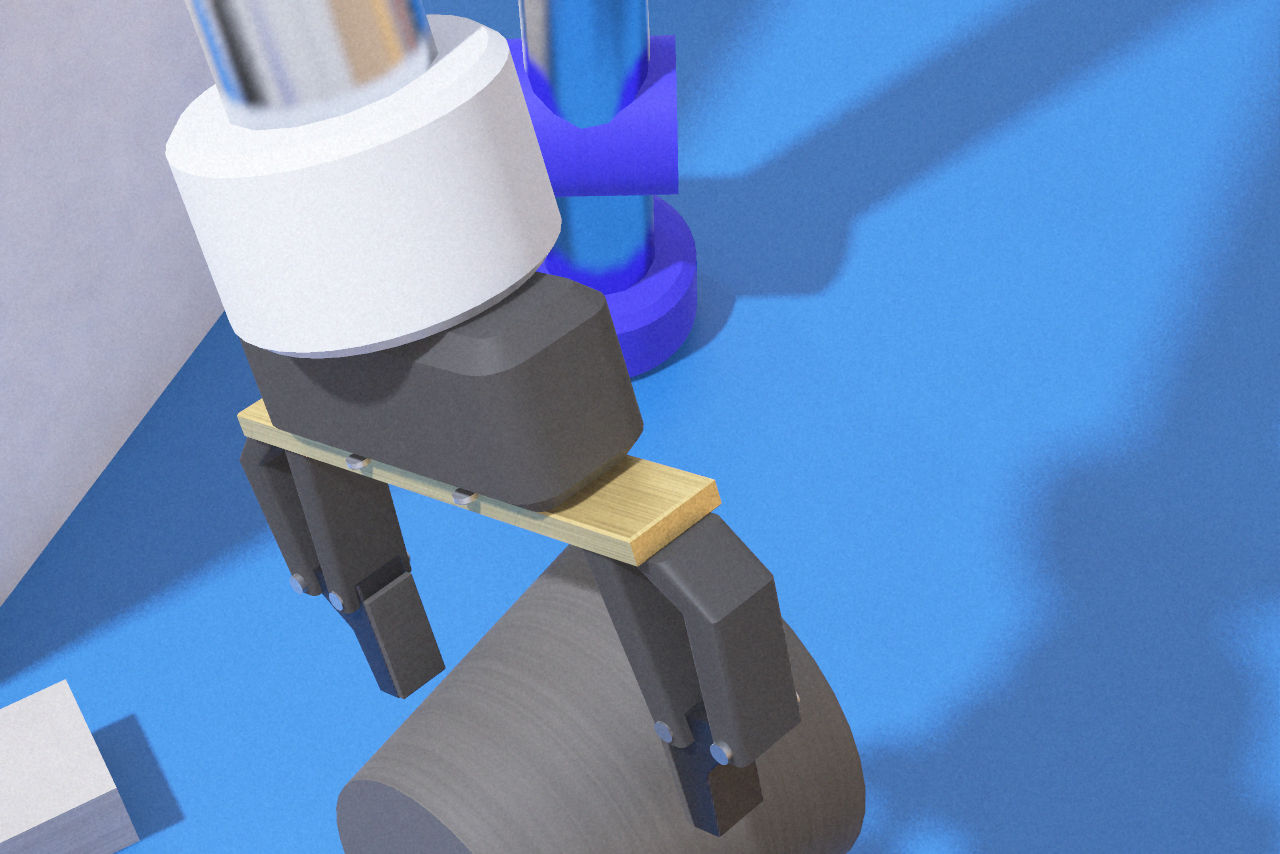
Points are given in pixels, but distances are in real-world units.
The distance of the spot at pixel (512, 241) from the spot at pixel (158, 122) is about 40 centimeters.
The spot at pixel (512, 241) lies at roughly 45 centimeters from the camera.
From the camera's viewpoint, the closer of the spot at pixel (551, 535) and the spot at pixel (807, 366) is the spot at pixel (551, 535).
